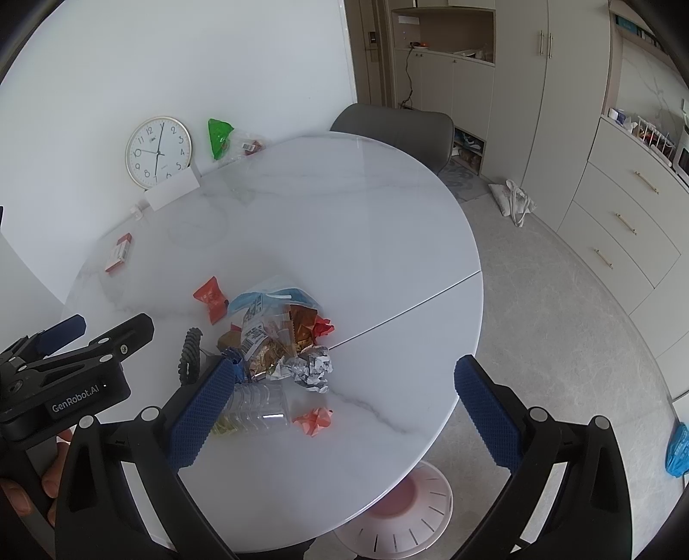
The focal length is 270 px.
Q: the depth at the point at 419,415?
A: 0.302 metres.
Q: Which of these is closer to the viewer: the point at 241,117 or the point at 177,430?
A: The point at 177,430.
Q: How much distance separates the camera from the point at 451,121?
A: 0.666 metres.
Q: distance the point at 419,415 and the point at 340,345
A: 0.149 metres.
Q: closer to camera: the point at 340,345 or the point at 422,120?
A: The point at 340,345.
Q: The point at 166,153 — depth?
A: 0.644 metres.
